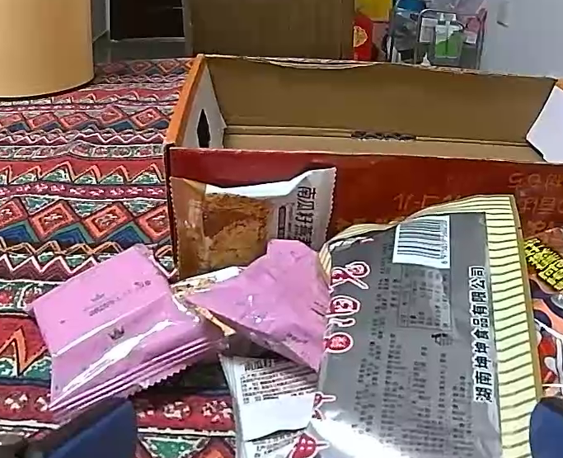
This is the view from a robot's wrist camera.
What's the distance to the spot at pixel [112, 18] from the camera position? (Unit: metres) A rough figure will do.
4.64 metres
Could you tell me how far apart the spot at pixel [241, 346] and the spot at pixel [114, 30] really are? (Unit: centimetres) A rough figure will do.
492 centimetres
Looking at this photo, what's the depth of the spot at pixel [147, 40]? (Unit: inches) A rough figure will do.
181 inches
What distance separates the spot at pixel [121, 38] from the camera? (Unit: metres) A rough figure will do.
4.70 metres
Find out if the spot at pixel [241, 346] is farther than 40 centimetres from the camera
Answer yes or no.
no
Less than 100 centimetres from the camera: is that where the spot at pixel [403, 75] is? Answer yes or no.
yes
